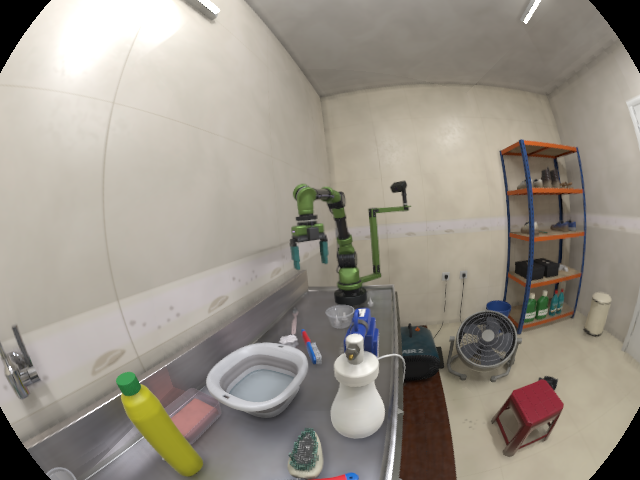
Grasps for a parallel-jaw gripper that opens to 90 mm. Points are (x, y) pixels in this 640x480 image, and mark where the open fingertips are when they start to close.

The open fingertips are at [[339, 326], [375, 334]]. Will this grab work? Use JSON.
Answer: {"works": true}

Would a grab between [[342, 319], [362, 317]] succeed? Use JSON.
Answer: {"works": false, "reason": "slips"}

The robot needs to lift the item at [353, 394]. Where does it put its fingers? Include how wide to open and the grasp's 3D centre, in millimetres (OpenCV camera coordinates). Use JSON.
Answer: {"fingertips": [[352, 316], [367, 339]], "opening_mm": 87, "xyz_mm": [66, 147, 344]}

